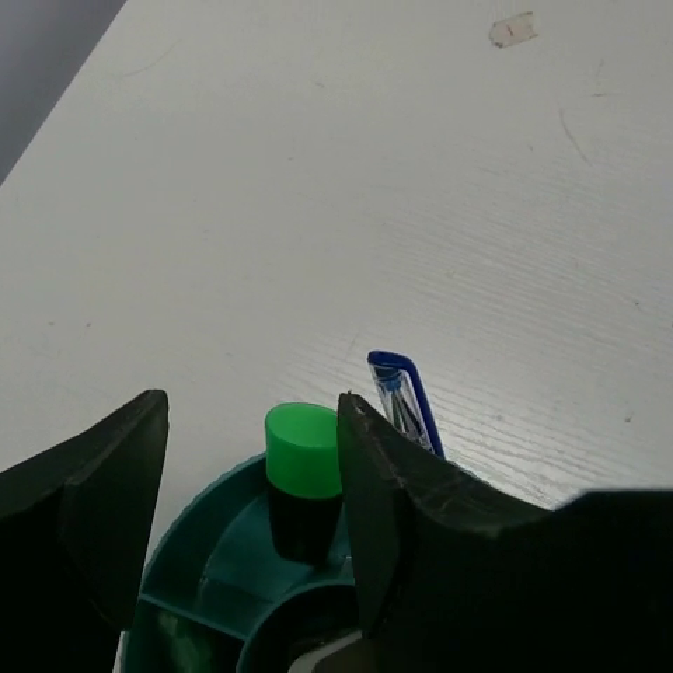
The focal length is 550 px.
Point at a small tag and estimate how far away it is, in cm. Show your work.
Location: (515, 28)
Edges: (490, 38), (534, 23)
Size in the image = sqrt((534 - 490)^2 + (38 - 23)^2) = 46 px
Real size: about 2.8 cm
Distance = focal length * real size / size in the image = 550 * 2.8 / 46 = 33.5 cm
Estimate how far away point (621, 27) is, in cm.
33.0
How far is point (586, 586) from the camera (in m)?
0.032
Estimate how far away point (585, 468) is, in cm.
25.8
